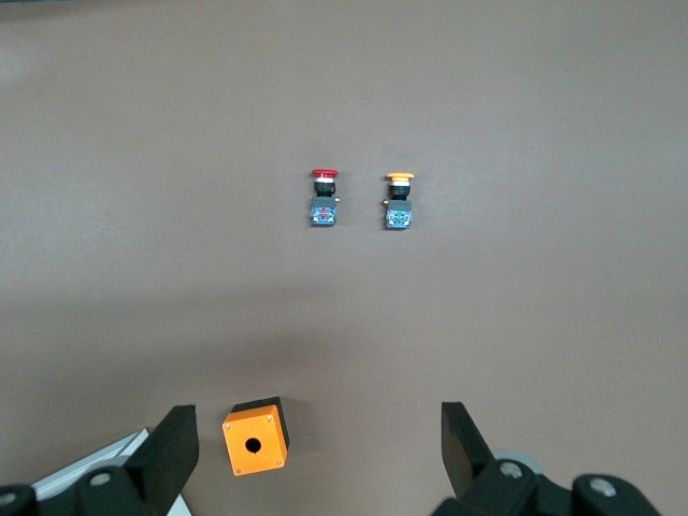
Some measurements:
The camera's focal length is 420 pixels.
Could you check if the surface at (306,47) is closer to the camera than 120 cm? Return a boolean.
true
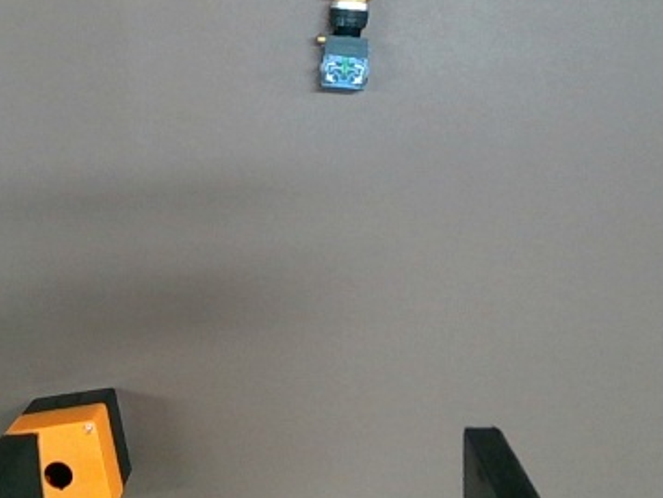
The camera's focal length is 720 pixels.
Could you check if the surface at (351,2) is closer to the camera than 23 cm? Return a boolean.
false
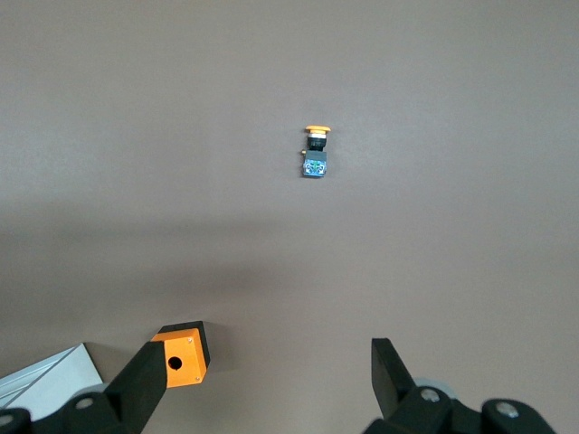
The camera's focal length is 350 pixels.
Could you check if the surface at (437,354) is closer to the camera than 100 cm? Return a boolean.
true
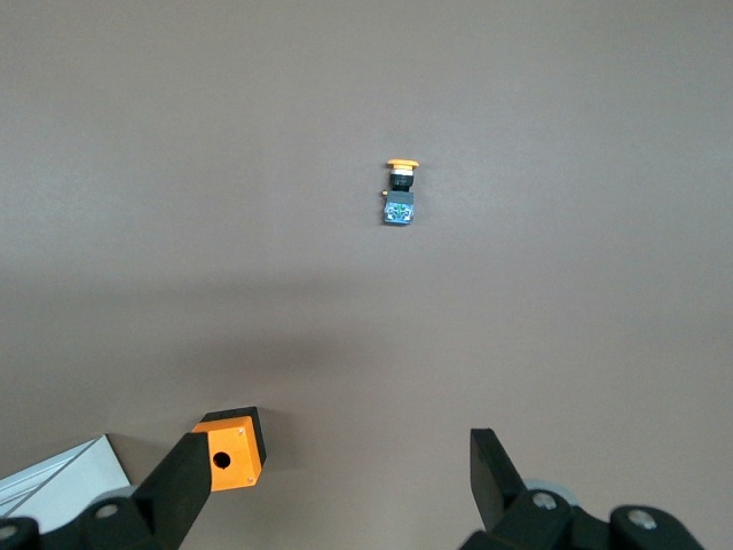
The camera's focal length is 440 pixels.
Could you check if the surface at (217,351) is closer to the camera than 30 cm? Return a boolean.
false
